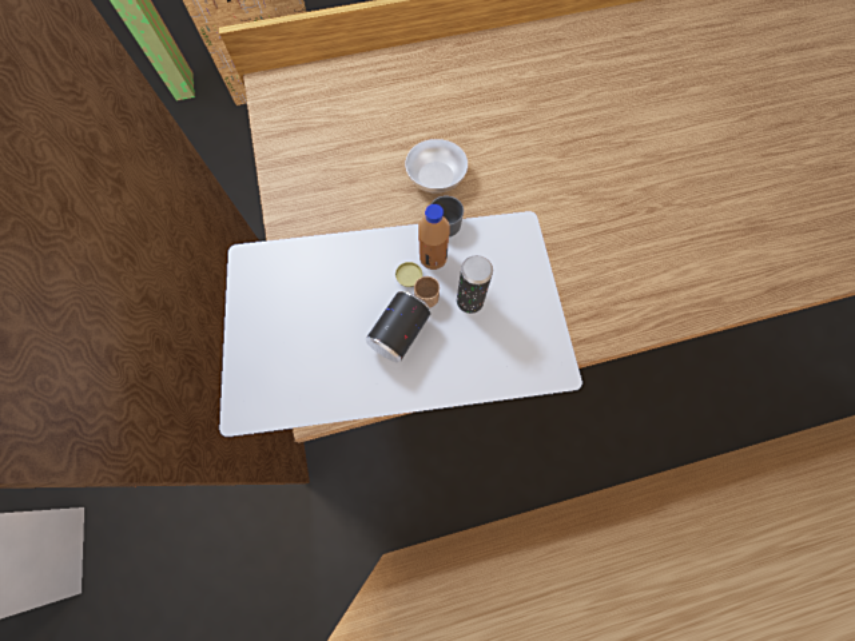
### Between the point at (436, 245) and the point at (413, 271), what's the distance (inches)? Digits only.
4

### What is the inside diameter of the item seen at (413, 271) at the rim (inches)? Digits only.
2

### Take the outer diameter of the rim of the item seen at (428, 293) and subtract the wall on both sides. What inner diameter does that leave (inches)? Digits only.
2

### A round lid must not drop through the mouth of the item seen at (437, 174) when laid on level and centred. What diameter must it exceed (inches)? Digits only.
5

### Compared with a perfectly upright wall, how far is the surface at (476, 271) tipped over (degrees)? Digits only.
89

